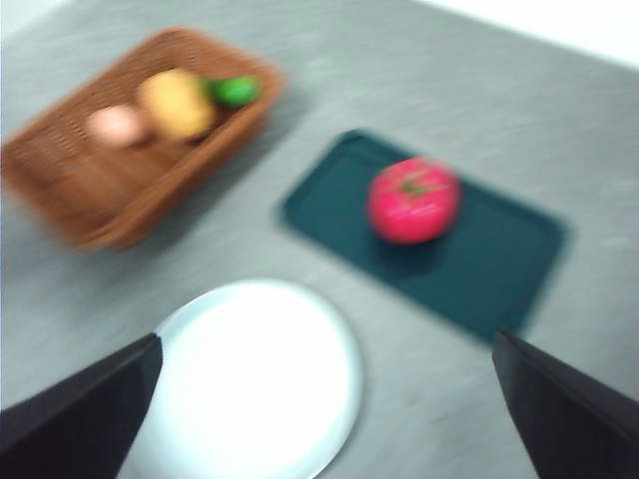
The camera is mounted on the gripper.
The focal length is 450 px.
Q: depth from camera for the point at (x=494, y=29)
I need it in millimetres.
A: roughly 628 mm
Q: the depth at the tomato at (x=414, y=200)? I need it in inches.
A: roughly 16.0 in
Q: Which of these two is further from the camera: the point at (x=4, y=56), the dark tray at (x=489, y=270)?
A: the point at (x=4, y=56)
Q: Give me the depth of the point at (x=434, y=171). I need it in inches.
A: roughly 16.4 in
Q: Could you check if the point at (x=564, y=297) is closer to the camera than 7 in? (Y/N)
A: N
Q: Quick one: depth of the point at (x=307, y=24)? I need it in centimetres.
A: roughly 66.2 cm
